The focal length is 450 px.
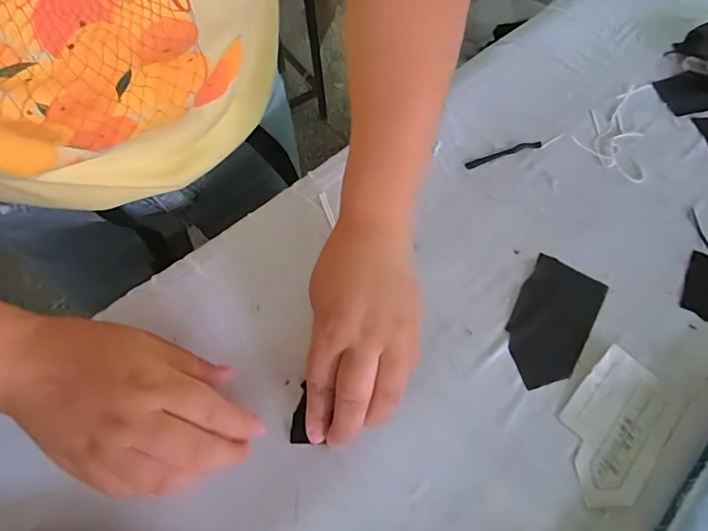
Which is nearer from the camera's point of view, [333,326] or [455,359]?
[333,326]

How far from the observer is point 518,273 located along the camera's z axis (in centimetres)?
34.9

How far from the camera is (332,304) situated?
0.269 m

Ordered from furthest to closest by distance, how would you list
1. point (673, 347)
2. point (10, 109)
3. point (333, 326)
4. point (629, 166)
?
1. point (629, 166)
2. point (673, 347)
3. point (333, 326)
4. point (10, 109)

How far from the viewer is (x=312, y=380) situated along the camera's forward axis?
0.898ft

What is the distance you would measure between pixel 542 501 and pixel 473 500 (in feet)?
0.138

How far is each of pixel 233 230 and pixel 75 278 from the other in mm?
232

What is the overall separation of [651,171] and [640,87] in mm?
105

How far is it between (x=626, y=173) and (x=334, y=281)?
287 millimetres

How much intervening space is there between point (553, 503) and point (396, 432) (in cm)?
10.3

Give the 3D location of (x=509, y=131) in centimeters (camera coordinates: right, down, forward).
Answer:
(14.6, -12.6, 41.3)

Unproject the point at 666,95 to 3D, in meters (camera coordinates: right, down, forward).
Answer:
(0.302, -0.164, 0.420)

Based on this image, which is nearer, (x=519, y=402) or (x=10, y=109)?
(x=10, y=109)

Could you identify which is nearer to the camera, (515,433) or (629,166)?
(515,433)

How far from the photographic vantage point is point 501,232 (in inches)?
14.36

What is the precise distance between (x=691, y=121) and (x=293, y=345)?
417mm

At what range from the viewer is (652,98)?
0.423 meters

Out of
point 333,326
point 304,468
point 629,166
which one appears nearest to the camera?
point 333,326

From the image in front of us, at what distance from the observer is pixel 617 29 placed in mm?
473

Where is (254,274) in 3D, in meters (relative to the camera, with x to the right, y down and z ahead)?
(-0.078, 0.006, 0.353)

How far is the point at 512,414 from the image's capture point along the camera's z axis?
0.306 m

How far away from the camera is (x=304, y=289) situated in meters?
0.350

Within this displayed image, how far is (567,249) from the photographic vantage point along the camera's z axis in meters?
0.356
